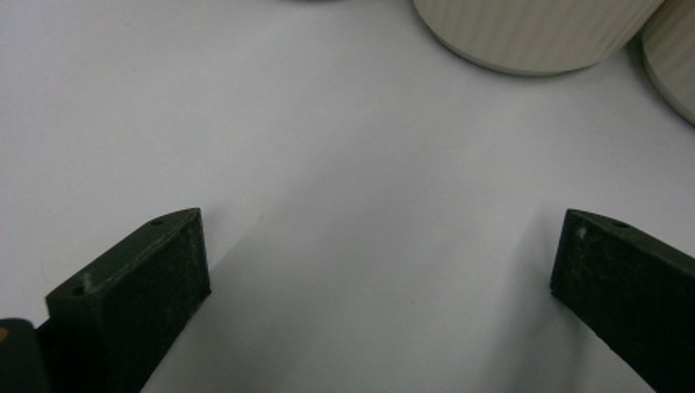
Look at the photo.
What's the distance to point (146, 194) from the camera position? Report lengths in cm.
10.9 centimetres.
What's the distance to point (253, 136) from the camera position? Report lengths in cm.
11.8 centimetres.
What's the distance to point (359, 140) from the camera position? Report lengths in cm.
11.7 centimetres.
What's the distance to point (667, 45) from the camera position? Report lengths in cm.
11.6 centimetres.
What's the distance to point (630, 154) from the camera position? Report lengths in cm.
11.4 centimetres.
What's the distance to point (381, 364) from the camera position? Report lengths in cm.
8.8 centimetres.
Depth to point (389, 374), please. Report lengths in cm.
8.7 centimetres.
